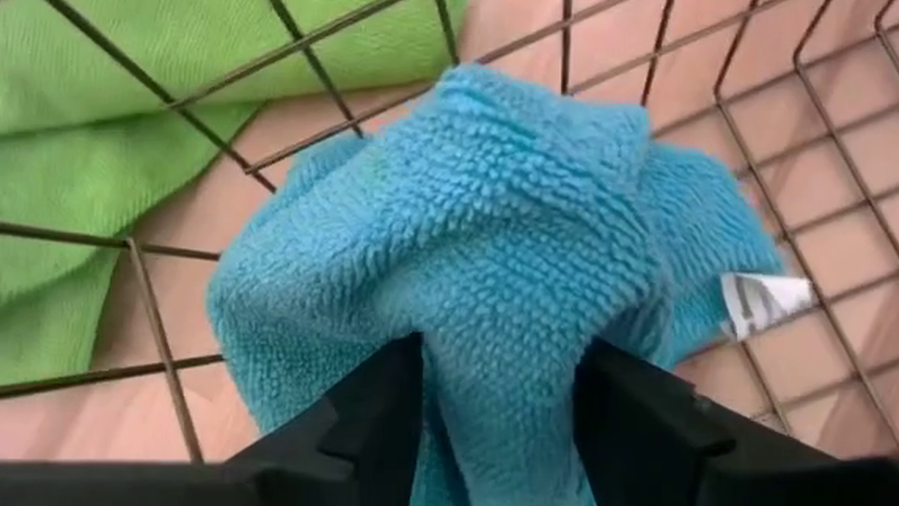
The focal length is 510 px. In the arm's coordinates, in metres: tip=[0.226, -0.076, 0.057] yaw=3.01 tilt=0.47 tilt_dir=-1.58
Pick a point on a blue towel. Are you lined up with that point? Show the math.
Blue towel: at (500, 343)
Where the gripper would land: (486, 358)
Gap right in the image ≈ 0.002 m
Gap up in the image ≈ 0.004 m
Image right, in the arm's axes = (cos(yaw), sin(yaw)) = (cos(3.01), sin(3.01)) = (-0.991, 0.131)
Image up, in the arm's axes = (-sin(yaw), cos(yaw)) = (-0.131, -0.991)
Move = gap right × image right + gap up × image up = 0.002 × (-0.991, 0.131) + 0.004 × (-0.131, -0.991) = (-0.003, -0.004) m
Target = tip + move = (0.226, -0.076) + (-0.003, -0.004) = (0.223, -0.080) m
Distance to move = √((-0.003)² + (-0.004)²) = 0.005 m
Lined up (within 0.02 m)? 0.005 < 0.02, so yes
